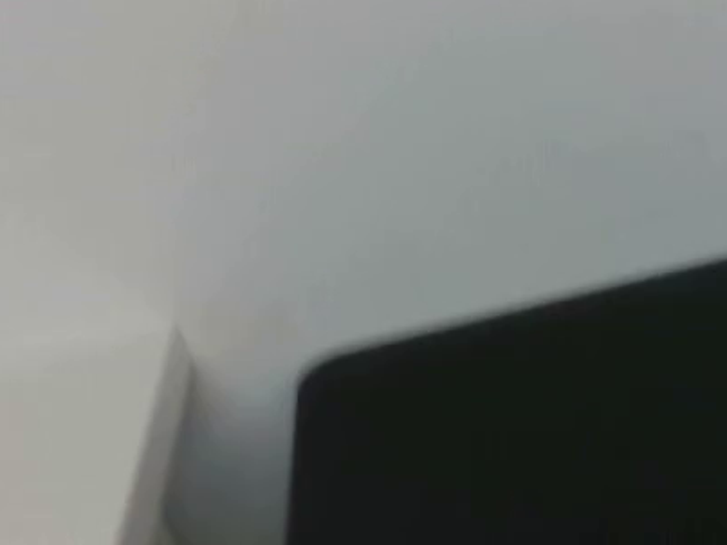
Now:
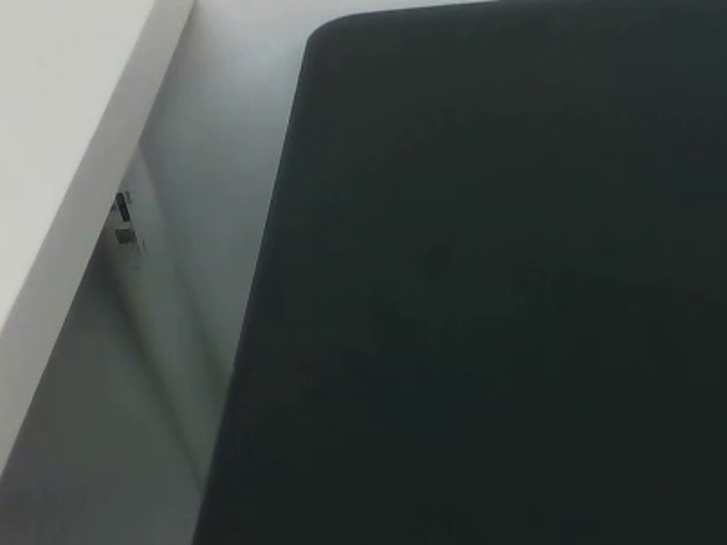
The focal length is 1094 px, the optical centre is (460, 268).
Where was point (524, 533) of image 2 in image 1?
out of view
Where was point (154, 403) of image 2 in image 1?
out of view
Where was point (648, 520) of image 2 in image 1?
out of view
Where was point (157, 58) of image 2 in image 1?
[166, 436]
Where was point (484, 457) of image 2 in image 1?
out of view
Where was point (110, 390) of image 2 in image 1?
out of view
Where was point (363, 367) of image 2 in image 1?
out of view
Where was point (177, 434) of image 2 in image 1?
out of view
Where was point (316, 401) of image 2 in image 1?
out of view
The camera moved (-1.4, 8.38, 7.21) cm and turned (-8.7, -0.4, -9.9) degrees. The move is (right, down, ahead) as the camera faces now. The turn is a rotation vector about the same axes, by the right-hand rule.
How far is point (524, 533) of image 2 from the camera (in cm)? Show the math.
Same point in image 1: out of view, so can't triangulate
Estimated depth ~ 36.6 cm
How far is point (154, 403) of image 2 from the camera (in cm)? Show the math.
Same point in image 1: out of view, so can't triangulate
Estimated depth ~ 73.5 cm
